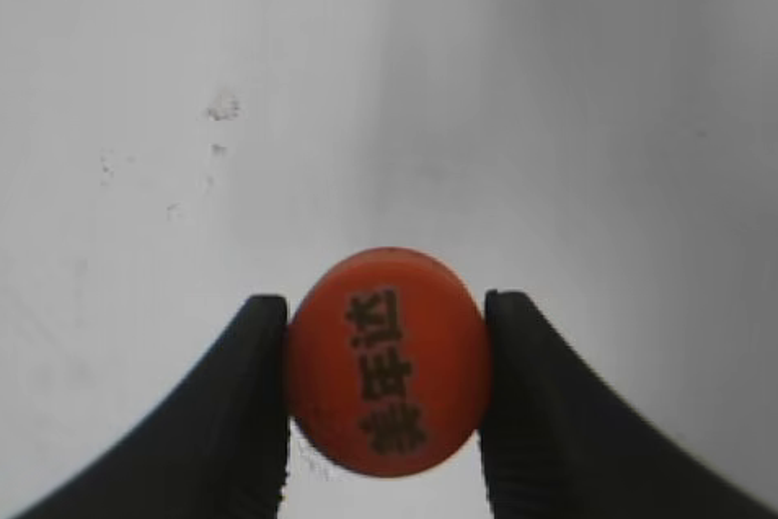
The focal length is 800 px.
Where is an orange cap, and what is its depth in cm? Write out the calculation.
Position in the image: (389, 361)
Edges: (286, 362), (490, 362)
Apparent size = 490 − 286 = 204 px
True size ≈ 2.7 cm
Depth = focal length × true size ÷ apparent size = 800 × 2.7 ÷ 204 = 10.6 cm
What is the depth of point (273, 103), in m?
0.179
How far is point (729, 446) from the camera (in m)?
0.173
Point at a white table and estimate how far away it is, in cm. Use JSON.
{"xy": [118, 72], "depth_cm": 18.4}
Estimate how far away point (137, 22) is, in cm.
18.2
